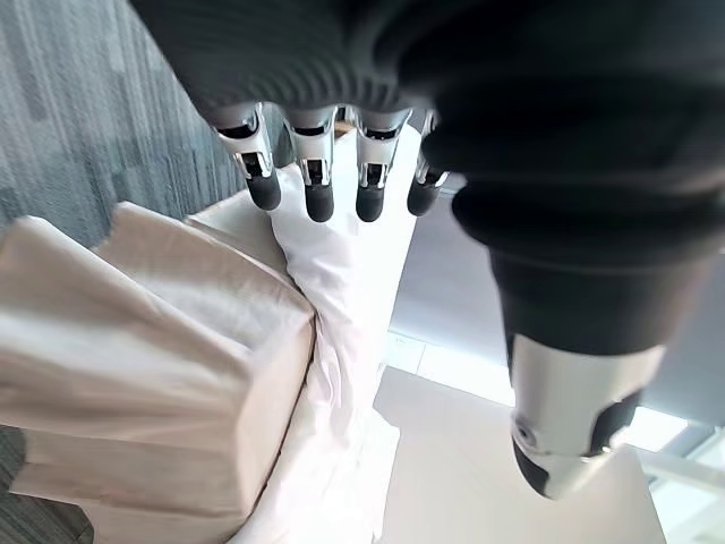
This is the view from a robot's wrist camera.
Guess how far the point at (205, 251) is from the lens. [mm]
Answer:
about 425 millimetres
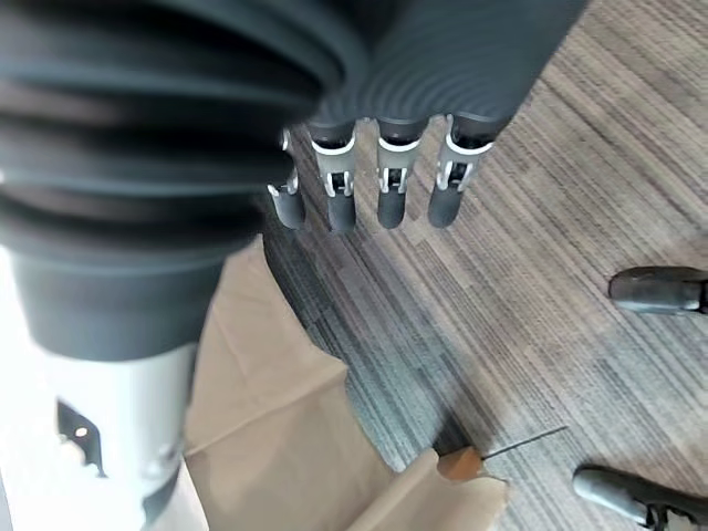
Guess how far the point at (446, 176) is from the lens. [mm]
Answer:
about 154 millimetres
